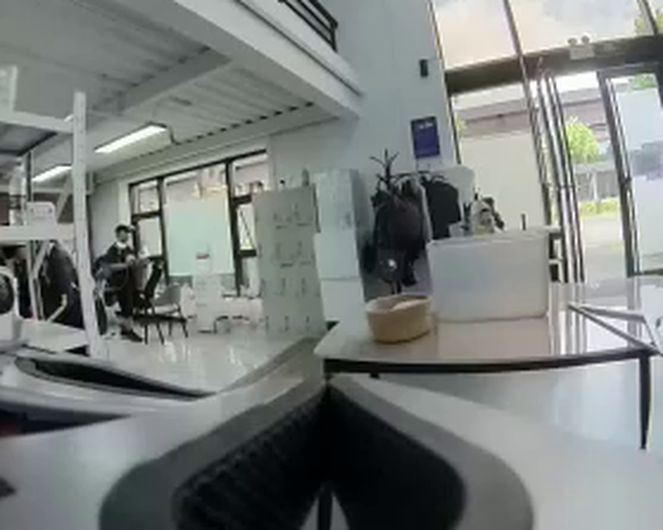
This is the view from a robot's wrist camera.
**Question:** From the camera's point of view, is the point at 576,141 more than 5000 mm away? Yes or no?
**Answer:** No.

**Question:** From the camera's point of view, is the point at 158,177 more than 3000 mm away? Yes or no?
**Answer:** Yes.

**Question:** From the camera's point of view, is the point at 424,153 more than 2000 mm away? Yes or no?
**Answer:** Yes.

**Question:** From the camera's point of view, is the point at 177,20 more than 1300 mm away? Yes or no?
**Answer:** Yes.

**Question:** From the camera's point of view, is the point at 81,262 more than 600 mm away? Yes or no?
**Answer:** Yes.

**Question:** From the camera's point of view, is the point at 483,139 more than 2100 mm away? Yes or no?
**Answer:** Yes.

